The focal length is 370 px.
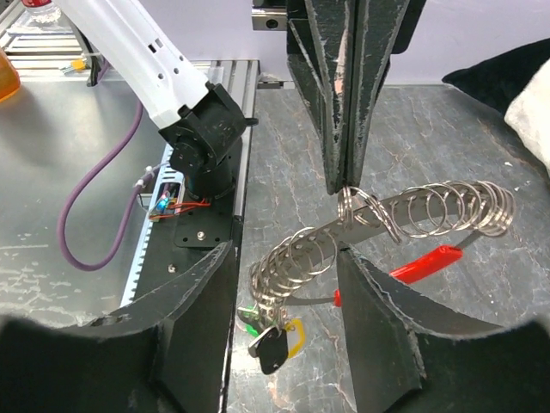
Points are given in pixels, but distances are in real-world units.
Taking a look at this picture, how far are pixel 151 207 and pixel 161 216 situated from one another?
0.097 ft

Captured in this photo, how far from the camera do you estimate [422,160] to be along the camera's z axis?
0.538 meters

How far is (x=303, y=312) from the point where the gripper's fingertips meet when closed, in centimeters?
28.3

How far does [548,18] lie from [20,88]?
933 mm

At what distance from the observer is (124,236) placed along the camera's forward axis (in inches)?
19.07

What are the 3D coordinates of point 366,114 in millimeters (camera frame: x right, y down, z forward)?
(35, -35, 139)

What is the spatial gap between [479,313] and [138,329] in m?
0.430

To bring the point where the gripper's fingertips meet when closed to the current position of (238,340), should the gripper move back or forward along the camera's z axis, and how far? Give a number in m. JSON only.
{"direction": "forward", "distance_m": 0.249}

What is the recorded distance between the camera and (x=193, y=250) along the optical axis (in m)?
0.462

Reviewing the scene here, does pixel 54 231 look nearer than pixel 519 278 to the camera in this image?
No

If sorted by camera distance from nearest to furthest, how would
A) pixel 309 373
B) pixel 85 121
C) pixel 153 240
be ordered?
pixel 309 373 → pixel 153 240 → pixel 85 121

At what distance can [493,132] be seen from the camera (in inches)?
22.27

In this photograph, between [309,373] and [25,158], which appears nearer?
[309,373]

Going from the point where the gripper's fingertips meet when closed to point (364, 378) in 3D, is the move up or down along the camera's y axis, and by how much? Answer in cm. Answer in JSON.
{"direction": "down", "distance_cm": 2.8}

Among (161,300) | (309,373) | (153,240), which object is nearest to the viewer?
(161,300)

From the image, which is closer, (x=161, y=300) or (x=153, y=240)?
(x=161, y=300)

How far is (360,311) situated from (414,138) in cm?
52.1

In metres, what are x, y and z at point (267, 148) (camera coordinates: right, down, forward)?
(-0.010, -0.088, 0.567)

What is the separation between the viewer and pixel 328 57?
132 millimetres

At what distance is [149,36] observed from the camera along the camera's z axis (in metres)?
0.363

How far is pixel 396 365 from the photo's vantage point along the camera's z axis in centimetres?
6.8

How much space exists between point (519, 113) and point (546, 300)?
25.2 centimetres

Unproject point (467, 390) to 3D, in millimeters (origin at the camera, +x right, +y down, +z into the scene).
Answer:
(26, 24, 48)

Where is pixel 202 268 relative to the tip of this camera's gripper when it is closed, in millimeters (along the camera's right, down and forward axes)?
(-27, 2, -34)

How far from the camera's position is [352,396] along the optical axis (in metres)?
0.359

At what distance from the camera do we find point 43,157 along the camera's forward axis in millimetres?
574

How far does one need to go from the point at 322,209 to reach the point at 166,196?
0.214 metres
